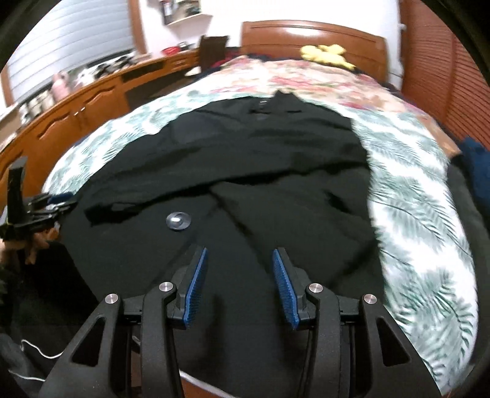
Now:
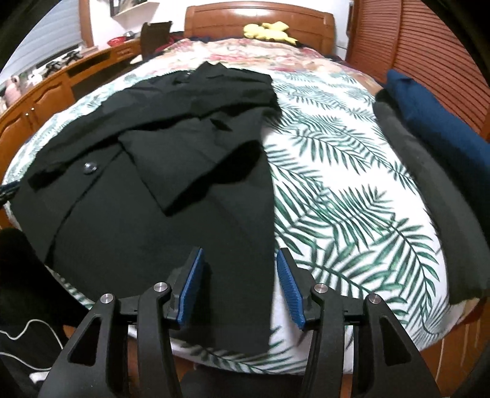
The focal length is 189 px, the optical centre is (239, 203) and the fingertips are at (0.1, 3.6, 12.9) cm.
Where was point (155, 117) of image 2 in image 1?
[256, 170]
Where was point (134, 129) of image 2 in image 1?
[233, 181]
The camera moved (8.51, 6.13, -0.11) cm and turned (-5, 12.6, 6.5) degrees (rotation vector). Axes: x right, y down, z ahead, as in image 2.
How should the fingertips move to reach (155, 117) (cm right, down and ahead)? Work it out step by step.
In image 1: (256, 170)
Lens distortion: too large to triangulate
Depth ≈ 23.6 cm
Right of the camera ≈ -12.2 cm
Down from the camera ≈ -12.5 cm
From the fingertips = (right, down, depth) - fingertips = (-12.2, -12.5, 23.6) - (0.1, 3.6, 12.9) = (-12.3, -16.1, 10.7) cm
Is that point where the fingertips would close? no
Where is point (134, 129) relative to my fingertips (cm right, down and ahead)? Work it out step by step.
In image 1: (233, 181)
Lens distortion: too large to triangulate
Depth ≈ 22.4 cm
Right of the camera ≈ -14.8 cm
Down from the camera ≈ -10.5 cm
From the fingertips = (right, down, depth) - fingertips = (-14.8, -10.5, 22.4) - (0.1, 3.6, 12.9) = (-14.9, -14.1, 9.5) cm
Is that point where the fingertips would close? no
